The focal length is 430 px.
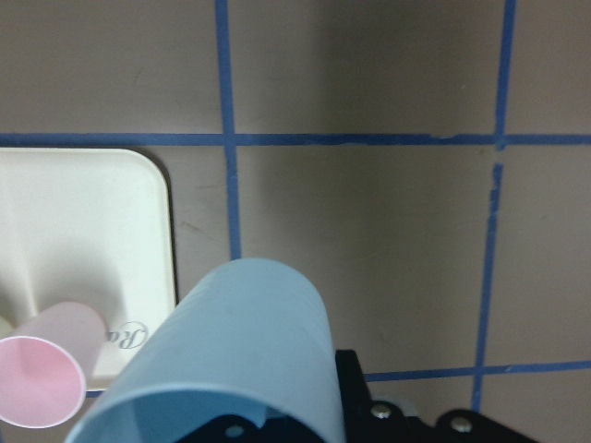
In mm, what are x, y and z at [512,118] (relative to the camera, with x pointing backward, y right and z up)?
(-375, 187, 90)

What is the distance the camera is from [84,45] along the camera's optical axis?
0.335 meters

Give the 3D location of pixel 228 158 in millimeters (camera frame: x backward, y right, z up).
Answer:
(-366, -61, 54)

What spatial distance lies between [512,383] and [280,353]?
1.385ft

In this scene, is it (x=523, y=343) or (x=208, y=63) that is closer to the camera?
(x=208, y=63)

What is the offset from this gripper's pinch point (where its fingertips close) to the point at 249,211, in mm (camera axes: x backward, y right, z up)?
(-220, -56, 66)

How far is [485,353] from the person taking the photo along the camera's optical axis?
436 mm

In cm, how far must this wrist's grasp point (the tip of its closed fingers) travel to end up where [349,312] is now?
25.7

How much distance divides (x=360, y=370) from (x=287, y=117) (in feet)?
0.856

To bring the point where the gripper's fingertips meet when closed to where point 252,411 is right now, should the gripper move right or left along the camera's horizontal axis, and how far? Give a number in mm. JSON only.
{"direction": "left", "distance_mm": 29}

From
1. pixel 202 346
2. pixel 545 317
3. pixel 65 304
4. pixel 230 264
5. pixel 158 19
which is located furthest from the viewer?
pixel 545 317

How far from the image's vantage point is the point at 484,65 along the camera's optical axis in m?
0.362

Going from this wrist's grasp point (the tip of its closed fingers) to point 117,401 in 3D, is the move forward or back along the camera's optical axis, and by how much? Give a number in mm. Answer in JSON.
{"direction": "back", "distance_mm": 53}

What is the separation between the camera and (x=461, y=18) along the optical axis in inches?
13.80

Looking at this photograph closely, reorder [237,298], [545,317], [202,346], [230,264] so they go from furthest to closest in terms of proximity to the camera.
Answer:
[545,317], [230,264], [237,298], [202,346]

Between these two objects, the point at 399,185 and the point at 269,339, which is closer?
the point at 269,339

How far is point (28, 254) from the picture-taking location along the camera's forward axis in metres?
0.373

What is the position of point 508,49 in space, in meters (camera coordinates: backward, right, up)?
(-0.359, 0.176, 0.145)

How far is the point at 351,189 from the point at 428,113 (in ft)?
0.304

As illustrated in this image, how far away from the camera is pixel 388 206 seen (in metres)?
0.388

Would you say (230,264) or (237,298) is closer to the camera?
(237,298)

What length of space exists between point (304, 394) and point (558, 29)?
1.273 ft

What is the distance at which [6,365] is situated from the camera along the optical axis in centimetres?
33.0

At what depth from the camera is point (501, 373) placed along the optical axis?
444mm

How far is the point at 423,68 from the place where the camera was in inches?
14.12

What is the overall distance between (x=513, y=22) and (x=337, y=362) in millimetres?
340

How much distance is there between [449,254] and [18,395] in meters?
0.385
